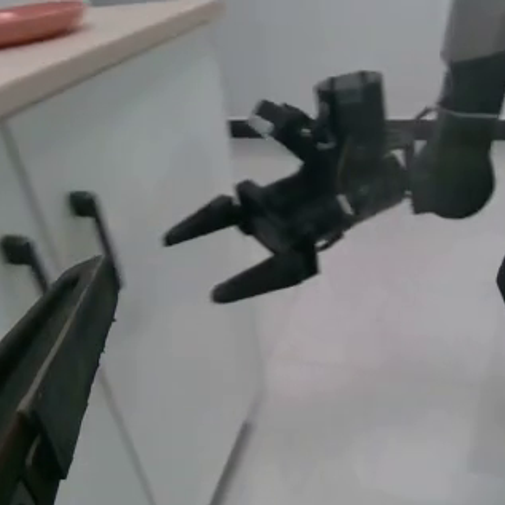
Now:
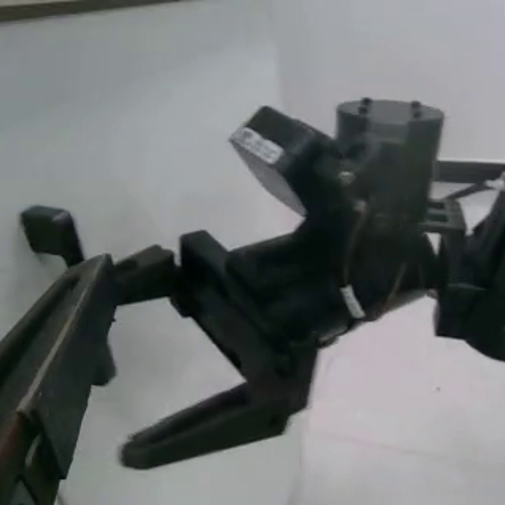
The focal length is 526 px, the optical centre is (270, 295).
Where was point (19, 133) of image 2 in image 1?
[65, 148]
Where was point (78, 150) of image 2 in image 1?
[95, 153]
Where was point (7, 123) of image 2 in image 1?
[59, 144]
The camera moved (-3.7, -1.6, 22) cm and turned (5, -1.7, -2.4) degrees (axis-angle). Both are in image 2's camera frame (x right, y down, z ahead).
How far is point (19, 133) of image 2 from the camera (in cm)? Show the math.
Same point in image 1: (65, 148)
Lens distortion: small
Without the rotation = (65, 148) rotated by (-5, 1.7, 2.4) degrees = (92, 190)
Parallax in x = 92 - 19 = 73 px
Pixels from centre = 92 - 270 = -178 px
Depth = (focal length · move right - pixels from centre · move ahead) / parallax = (526 · (-3.7) - (-178) · 22) / 73 = (-1946.2 - (-3916)) / 73 = 1969.8 / 73 = 27.0 cm
